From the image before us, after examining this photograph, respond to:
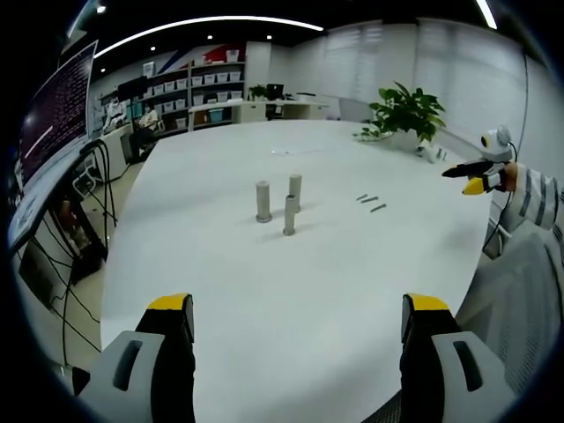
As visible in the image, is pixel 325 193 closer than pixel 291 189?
No

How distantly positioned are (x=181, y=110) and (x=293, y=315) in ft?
17.519

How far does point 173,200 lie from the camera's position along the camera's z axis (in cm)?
33.3

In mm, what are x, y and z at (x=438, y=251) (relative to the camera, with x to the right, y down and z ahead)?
(267, 65, 266)

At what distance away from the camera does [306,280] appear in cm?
22.1

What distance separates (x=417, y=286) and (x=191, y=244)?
33.7 cm

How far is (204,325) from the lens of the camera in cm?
16.1

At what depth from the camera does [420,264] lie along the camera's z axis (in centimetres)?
24.3

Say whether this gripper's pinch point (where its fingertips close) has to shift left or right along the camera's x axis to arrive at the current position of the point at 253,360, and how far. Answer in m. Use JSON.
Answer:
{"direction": "left", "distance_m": 0.043}

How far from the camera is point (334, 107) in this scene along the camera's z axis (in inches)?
131.45

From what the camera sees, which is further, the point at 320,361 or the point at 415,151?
the point at 415,151

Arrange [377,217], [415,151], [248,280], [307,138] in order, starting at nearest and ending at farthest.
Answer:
[248,280]
[377,217]
[307,138]
[415,151]

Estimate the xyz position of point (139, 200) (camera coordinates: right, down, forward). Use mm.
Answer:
(-358, -37, 325)

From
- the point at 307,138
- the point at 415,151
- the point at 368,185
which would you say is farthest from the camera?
the point at 415,151

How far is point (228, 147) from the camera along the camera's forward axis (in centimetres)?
59.6

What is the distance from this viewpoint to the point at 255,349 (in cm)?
14.9

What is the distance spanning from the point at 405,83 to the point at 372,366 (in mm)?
3144

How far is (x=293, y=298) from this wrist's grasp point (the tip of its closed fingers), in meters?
0.092

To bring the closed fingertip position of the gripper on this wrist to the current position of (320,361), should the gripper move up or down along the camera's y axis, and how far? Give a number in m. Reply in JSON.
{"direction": "down", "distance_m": 0.085}

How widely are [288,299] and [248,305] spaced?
4.6cm

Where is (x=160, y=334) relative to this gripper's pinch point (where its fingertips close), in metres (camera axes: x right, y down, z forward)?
(-0.063, -0.006, -0.061)

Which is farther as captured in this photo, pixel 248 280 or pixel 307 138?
pixel 307 138

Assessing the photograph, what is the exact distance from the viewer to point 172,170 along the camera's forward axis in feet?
1.464

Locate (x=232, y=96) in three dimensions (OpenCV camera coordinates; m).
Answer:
(-1.656, -3.222, 4.088)

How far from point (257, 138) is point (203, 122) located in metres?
4.512

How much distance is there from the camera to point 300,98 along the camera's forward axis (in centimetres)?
332.1

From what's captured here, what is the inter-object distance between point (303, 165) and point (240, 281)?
37.0 cm
